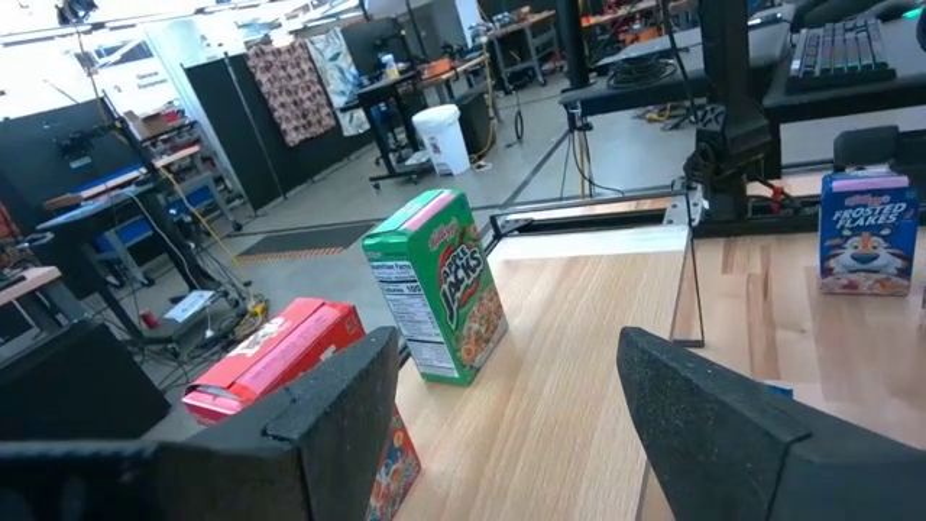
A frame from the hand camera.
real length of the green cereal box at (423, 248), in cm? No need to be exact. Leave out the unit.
13
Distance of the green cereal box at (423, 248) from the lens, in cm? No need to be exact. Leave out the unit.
29
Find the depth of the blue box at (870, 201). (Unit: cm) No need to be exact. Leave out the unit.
44
